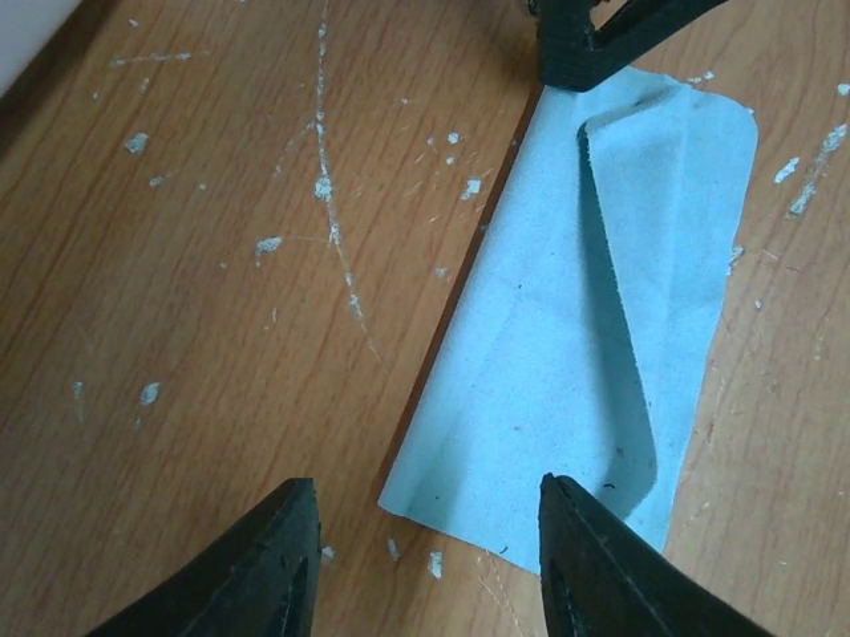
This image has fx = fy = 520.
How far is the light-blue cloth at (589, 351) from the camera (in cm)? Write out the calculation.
True size ~ 13.9 cm
Endpoints: (506, 559), (694, 90)
Size in pixels = sqrt((694 - 506)**2 + (559 - 90)**2) = 505 px
Distance from the camera = focal length * true size / size in pixels = 520 * 13.9 / 505 = 14.3 cm
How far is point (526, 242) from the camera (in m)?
0.140
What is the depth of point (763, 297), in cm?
14.0
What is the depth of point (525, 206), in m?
0.141
